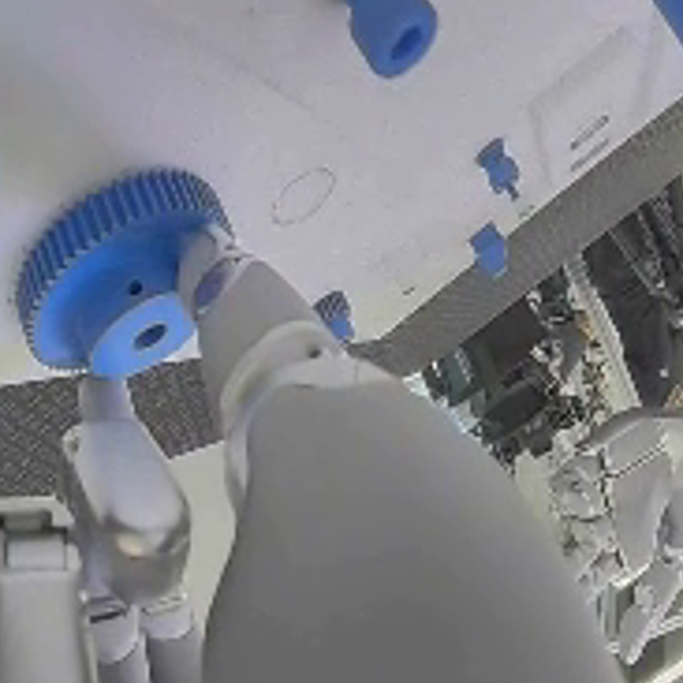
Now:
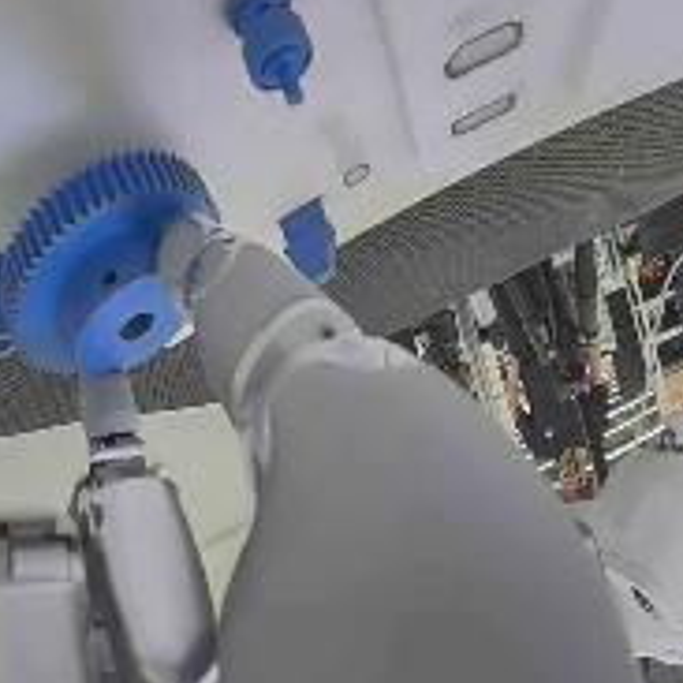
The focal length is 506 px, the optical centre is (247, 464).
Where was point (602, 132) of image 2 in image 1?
[666, 119]
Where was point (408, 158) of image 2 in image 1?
[545, 185]
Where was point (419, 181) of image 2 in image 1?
[551, 193]
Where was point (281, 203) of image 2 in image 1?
[475, 230]
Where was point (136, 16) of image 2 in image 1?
[443, 169]
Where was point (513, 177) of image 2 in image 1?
[608, 166]
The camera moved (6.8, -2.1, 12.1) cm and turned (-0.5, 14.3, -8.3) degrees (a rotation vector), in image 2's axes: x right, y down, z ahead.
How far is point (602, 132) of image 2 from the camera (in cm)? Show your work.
Match in image 1: (666, 119)
Lens distortion: too large to triangulate
Depth ~ 21.0 cm
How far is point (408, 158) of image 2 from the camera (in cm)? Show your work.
Match in image 1: (545, 185)
Lens distortion: too large to triangulate
Depth ~ 18.1 cm
